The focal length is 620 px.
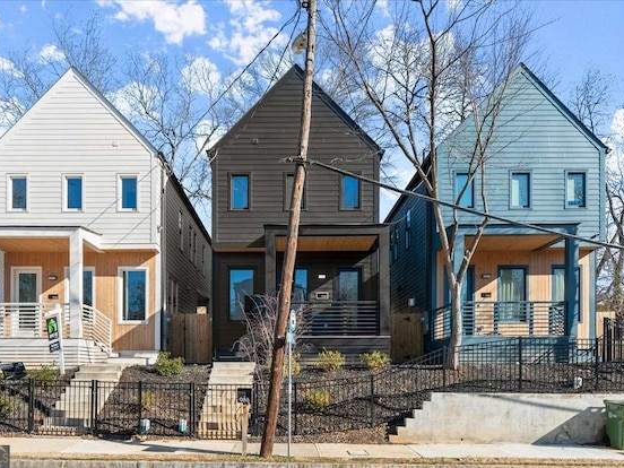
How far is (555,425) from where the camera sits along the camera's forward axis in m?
13.4

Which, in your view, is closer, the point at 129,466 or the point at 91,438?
the point at 129,466

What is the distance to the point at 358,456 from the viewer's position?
1150 cm

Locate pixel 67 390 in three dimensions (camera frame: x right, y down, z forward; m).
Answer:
(-5.76, 3.68, 14.57)

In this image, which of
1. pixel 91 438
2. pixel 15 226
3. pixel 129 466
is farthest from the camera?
pixel 15 226

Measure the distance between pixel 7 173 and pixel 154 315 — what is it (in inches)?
246

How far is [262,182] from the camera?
1948 centimetres

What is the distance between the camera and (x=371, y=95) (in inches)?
650

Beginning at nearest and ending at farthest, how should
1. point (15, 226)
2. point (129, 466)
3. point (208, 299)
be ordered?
point (129, 466)
point (15, 226)
point (208, 299)

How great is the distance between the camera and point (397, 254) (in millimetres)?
26086

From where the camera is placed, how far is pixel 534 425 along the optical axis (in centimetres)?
1337

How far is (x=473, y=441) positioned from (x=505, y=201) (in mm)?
8628

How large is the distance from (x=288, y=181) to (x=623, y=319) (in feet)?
38.0

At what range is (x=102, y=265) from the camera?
62.6ft

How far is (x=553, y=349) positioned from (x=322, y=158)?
8.73 meters

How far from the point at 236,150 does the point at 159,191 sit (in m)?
2.70

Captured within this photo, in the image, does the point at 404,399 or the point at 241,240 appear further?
the point at 241,240

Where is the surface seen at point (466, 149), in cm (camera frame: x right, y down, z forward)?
(477, -261, 1934)

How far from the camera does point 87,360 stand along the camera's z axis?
17.0 meters

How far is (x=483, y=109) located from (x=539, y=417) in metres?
9.13

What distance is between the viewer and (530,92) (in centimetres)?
1962

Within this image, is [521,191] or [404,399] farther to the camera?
[521,191]

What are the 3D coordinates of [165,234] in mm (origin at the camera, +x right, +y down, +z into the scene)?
(-4634, 17, 19638)
